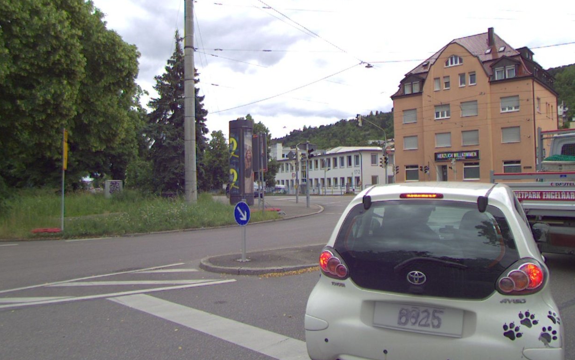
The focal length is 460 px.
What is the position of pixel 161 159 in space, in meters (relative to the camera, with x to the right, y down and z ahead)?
(-8.58, -1.32, 30.68)

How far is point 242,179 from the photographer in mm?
26337

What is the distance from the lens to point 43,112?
15382 mm

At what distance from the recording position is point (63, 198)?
27.6 metres

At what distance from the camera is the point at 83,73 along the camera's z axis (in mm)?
17804

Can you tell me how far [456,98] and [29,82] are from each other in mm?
47298

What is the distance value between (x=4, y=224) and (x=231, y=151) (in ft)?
44.7

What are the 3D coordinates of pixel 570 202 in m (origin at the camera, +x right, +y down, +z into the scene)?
(4.22, 0.32, 7.11)

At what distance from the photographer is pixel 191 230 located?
1490 centimetres

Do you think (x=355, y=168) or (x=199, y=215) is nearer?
(x=199, y=215)

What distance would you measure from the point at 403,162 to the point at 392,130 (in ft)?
13.5

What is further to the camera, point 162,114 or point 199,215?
point 162,114

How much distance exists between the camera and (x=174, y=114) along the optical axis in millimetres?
31111

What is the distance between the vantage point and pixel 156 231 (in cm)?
1494

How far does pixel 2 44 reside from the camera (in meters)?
13.8

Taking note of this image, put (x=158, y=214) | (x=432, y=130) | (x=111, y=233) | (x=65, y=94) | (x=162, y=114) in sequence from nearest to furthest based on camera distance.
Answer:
(x=111, y=233), (x=65, y=94), (x=158, y=214), (x=162, y=114), (x=432, y=130)

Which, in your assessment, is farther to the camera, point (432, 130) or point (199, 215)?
point (432, 130)

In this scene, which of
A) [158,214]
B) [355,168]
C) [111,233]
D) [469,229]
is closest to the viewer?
[469,229]

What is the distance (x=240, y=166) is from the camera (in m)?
26.4

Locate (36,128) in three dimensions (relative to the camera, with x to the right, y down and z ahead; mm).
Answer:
(-8992, -1752, 15806)

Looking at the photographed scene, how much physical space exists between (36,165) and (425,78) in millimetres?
42878

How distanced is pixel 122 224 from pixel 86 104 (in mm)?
5802

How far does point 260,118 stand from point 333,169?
1507 centimetres
